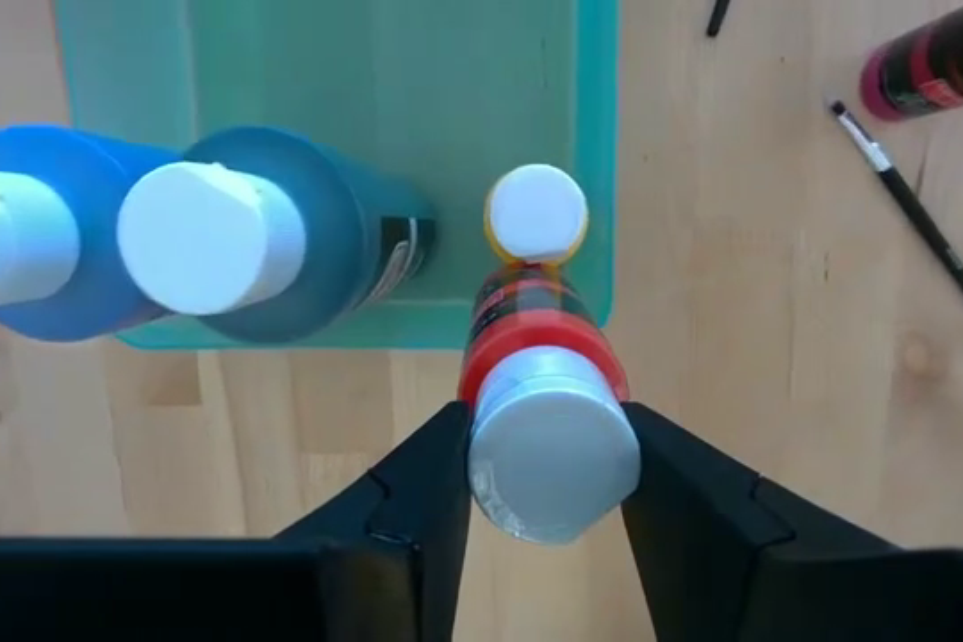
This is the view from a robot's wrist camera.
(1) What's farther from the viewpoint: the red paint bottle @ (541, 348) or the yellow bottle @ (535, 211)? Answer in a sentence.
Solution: Out of the red paint bottle @ (541, 348) and the yellow bottle @ (535, 211), the one further from the camera is the yellow bottle.
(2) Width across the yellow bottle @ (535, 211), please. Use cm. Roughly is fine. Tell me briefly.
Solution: Measured across, the yellow bottle @ (535, 211) comes to 3 centimeters.
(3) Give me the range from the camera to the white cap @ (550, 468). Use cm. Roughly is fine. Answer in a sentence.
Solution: Measured from the camera, the white cap @ (550, 468) is 9 centimeters away.
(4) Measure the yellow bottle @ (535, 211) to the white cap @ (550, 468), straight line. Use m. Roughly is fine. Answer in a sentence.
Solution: The yellow bottle @ (535, 211) and the white cap @ (550, 468) are 0.09 meters apart.
